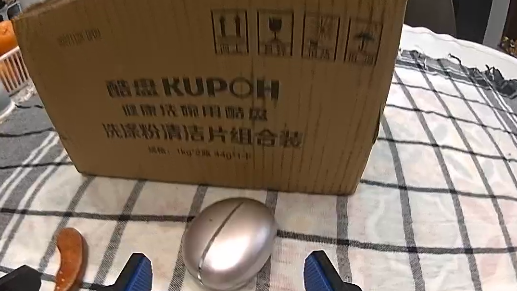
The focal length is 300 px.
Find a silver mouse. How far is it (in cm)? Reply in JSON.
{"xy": [228, 241], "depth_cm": 16.0}
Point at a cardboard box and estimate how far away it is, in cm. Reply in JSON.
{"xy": [247, 69], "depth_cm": 14.3}
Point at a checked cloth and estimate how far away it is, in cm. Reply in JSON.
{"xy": [469, 219], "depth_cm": 17.9}
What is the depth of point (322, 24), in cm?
11.7
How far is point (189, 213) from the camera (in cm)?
20.9
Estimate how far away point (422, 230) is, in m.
0.180
